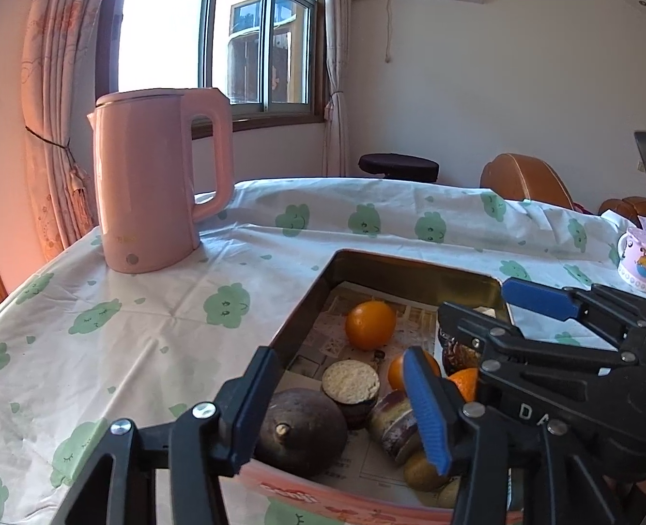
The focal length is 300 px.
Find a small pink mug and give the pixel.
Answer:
(640, 257)

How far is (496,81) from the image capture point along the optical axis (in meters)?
1.75

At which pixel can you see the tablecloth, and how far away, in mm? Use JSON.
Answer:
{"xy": [130, 334], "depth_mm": 217}

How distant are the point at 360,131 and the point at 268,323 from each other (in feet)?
8.14

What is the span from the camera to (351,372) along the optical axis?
15.9 cm

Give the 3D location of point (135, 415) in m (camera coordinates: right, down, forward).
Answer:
(-0.127, 0.099, 0.149)

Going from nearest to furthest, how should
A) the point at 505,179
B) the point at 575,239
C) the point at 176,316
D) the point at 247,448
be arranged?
the point at 247,448 → the point at 176,316 → the point at 575,239 → the point at 505,179

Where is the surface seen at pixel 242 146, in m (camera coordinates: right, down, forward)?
(-0.427, -0.611, 1.445)

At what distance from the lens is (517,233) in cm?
37.1

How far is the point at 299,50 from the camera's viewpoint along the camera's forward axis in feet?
6.06

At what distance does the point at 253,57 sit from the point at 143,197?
1.68 metres

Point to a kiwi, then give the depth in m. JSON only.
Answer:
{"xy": [425, 472], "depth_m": 0.108}

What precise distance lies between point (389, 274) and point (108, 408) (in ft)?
0.84

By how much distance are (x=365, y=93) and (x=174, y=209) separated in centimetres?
242.2

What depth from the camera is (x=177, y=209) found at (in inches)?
12.68

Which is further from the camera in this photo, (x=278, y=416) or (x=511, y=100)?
(x=511, y=100)

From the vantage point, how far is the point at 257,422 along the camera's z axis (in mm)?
77

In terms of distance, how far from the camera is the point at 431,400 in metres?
0.08

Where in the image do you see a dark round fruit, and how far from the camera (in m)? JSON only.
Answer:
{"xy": [299, 431], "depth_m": 0.111}

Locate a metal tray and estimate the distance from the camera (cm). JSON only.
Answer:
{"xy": [396, 267], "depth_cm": 25.4}

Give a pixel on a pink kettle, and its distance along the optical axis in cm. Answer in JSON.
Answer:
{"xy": [159, 184], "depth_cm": 29.4}

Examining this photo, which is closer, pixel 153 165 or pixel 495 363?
pixel 495 363

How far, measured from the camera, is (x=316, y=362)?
0.20 meters
